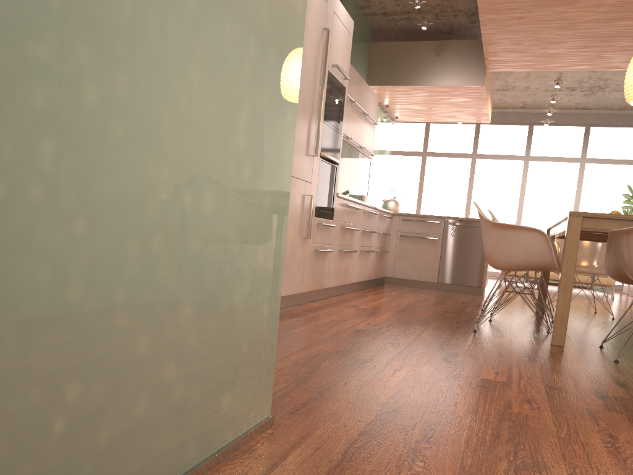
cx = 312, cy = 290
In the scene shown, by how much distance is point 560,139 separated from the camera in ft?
35.1

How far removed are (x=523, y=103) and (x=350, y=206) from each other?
7304 mm

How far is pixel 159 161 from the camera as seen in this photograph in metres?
0.90

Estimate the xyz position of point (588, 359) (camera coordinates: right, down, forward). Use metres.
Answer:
(1.50, 0.37, 2.95)

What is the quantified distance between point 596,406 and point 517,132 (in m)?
10.1

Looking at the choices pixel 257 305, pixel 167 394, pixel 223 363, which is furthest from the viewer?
pixel 257 305

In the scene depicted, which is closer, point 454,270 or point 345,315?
point 345,315

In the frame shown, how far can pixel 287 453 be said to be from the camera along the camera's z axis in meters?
1.32

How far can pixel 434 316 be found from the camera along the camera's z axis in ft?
13.7

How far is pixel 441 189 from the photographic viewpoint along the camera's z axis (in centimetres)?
1151

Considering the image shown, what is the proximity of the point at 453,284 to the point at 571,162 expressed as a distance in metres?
5.80

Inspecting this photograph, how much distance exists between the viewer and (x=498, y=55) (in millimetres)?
6334

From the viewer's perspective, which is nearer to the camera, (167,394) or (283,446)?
(167,394)

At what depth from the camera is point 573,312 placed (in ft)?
18.2

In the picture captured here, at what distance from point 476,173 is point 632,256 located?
8.72m

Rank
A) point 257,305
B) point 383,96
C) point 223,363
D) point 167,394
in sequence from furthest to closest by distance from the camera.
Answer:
point 383,96, point 257,305, point 223,363, point 167,394

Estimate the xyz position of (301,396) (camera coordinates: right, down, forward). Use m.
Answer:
(-0.04, 0.35, 1.80)

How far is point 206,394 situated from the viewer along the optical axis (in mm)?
1146

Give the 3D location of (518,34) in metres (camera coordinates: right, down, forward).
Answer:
(2.15, -2.66, 5.69)

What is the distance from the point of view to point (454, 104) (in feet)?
26.4

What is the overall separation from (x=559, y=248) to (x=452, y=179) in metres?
6.40

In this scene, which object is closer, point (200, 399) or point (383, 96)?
point (200, 399)

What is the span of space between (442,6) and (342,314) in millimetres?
4740
